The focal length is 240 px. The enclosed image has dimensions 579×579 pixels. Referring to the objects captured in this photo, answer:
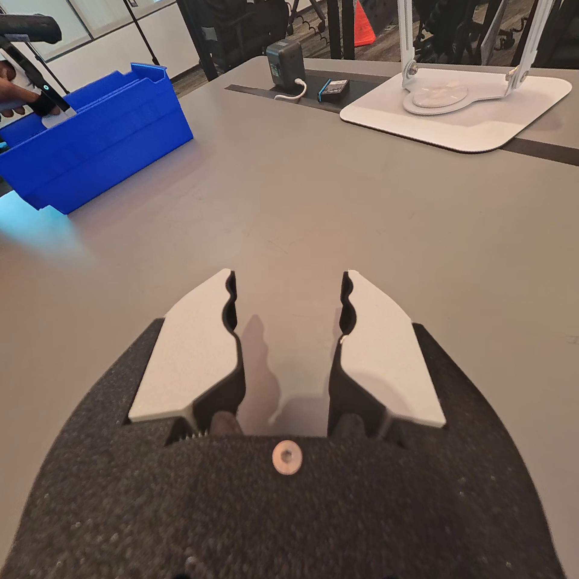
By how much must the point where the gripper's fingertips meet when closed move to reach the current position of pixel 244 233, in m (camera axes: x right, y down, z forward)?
(-0.050, -0.054, 0.129)

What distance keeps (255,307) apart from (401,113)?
1.071ft

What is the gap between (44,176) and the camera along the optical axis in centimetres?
36.5

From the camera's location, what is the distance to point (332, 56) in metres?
2.08

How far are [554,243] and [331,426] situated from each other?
0.21 meters

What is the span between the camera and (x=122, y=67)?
356.0 centimetres

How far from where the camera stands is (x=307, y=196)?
0.926 ft

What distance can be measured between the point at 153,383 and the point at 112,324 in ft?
0.74

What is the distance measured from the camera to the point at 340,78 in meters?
0.45

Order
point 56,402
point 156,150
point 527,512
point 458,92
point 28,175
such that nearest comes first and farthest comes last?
1. point 527,512
2. point 56,402
3. point 458,92
4. point 28,175
5. point 156,150

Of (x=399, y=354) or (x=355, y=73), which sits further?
(x=355, y=73)

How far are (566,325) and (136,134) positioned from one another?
57.0 centimetres

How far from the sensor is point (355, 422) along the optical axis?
0.06 metres

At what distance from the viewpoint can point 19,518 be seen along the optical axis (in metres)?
0.16

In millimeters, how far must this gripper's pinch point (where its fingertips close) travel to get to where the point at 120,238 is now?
301

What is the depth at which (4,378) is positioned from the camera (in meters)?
0.24

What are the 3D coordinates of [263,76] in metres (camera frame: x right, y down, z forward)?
(-0.060, -0.498, 0.568)

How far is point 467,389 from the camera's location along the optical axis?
0.07 meters

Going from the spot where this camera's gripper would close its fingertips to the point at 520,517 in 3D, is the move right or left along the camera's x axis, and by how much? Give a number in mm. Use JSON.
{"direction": "right", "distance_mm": 43}

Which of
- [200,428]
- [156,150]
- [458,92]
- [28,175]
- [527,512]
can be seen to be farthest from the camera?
[156,150]

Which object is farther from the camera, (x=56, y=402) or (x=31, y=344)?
(x=31, y=344)

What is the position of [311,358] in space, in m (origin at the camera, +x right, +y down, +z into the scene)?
(0.016, 0.050, 0.176)

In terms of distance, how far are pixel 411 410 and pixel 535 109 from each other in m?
0.38

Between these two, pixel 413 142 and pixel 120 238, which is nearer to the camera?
pixel 413 142

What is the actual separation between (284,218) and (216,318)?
0.20m

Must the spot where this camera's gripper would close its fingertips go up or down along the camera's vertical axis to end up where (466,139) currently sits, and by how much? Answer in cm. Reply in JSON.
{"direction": "up", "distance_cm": 15.3}

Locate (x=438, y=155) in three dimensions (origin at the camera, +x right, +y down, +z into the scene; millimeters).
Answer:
(163, -146, 265)
